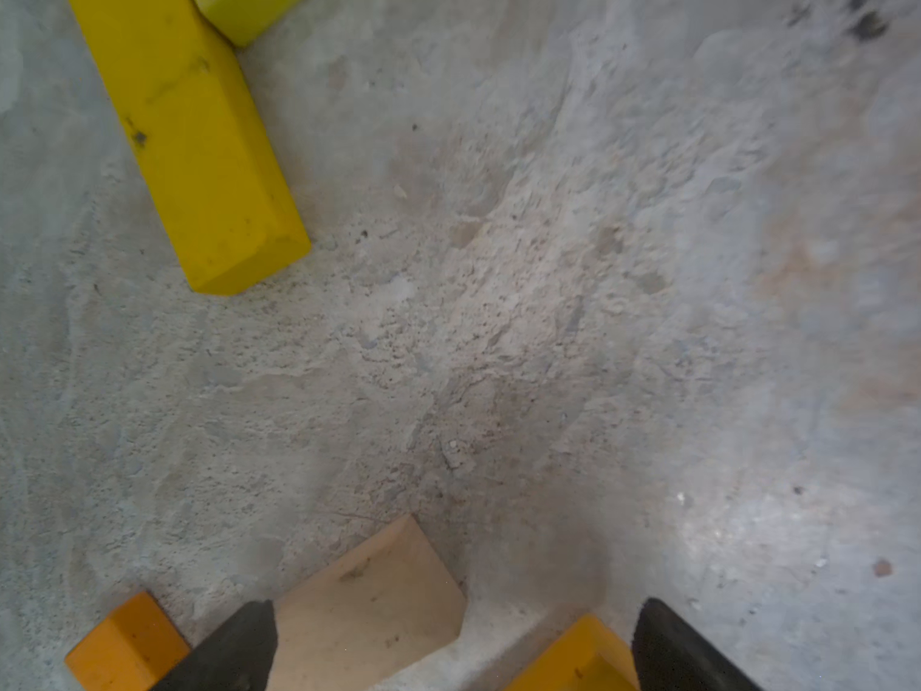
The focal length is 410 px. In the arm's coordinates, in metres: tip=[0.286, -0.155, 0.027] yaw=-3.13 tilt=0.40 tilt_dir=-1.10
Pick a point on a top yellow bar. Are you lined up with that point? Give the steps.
Top yellow bar: pixel (168, 67)
Spot straight below the gripper: (465, 570)
Gap right in the image: about -0.067 m
Gap up in the image: about 0.119 m
Image right, in the arm's axes = (cos(yaw), sin(yaw)) = (cos(-3.13), sin(-3.13)) = (-1.000, -0.012)
Image up, in the arm's axes = (-sin(yaw), cos(yaw)) = (0.012, -1.000)
Move = gap right * image right + gap up * image up = -0.067 * (-1.000, -0.012) + 0.119 * (0.012, -1.000) = (0.068, -0.118) m
Target = tip + move = (0.286, -0.155) + (0.068, -0.118) = (0.354, -0.273) m
Length of the move = sqrt(0.068^2 + (-0.118)^2) = 0.136 m
Lined up (within 0.02 m)? 0.136 >= 0.02, so no
